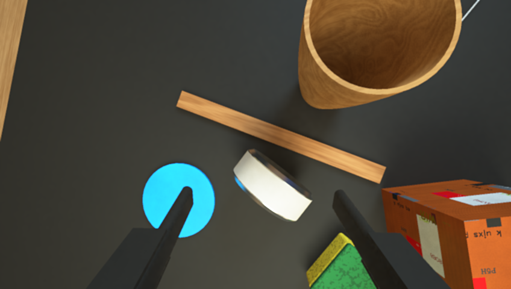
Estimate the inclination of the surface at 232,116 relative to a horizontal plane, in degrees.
approx. 0 degrees
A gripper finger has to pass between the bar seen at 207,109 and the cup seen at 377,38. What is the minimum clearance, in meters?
approx. 0.04 meters
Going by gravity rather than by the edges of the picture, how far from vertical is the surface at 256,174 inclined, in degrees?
approx. 61 degrees
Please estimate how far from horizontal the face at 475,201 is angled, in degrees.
approx. 90 degrees
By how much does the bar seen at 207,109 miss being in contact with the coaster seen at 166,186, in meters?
approx. 0.07 meters
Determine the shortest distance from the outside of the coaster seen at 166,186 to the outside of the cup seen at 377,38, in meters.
approx. 0.16 meters
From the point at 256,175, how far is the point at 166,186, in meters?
approx. 0.15 meters
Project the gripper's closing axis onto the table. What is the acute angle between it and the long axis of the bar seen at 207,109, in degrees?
approx. 20 degrees
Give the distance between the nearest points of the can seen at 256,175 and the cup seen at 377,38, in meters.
approx. 0.07 meters
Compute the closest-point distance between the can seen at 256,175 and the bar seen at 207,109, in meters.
approx. 0.02 meters
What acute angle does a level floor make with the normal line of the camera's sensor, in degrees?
approx. 86 degrees
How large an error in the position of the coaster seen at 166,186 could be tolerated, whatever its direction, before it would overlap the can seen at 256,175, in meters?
approx. 0.05 meters
